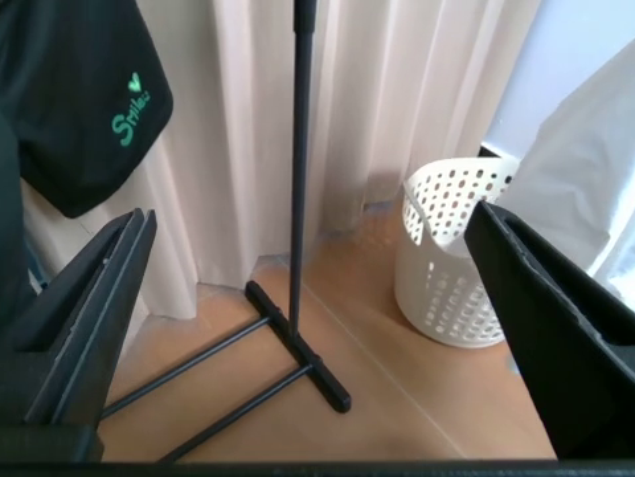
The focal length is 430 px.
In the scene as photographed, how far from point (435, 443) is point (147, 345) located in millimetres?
692

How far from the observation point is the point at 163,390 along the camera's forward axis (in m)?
0.96

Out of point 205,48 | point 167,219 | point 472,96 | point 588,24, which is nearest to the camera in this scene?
point 205,48

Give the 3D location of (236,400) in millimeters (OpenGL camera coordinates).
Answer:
(-184, -363, -959)

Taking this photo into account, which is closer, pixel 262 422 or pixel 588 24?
pixel 262 422

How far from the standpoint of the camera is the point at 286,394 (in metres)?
0.98

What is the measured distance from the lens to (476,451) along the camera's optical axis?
92.5 centimetres

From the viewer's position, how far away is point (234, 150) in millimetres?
826

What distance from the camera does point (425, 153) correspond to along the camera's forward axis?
4.627ft

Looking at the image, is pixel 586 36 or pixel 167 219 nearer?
pixel 167 219

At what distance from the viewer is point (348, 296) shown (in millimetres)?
1190

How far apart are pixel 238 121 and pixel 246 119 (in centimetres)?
6.3

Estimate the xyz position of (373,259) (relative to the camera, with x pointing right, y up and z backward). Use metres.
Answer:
(0.159, -0.059, -1.296)

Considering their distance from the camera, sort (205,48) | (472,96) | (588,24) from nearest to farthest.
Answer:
1. (205,48)
2. (588,24)
3. (472,96)

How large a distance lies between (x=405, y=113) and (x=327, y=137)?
9.65 inches

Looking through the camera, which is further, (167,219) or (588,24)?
(588,24)

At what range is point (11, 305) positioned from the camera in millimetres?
389

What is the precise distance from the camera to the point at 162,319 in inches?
42.73

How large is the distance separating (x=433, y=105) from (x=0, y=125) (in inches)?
44.34

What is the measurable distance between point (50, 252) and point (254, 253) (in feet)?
1.83

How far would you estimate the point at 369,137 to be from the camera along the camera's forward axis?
108.7 centimetres

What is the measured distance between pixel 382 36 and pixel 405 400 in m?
0.78

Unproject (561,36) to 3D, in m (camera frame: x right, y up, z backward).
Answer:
(0.656, 0.547, -1.237)
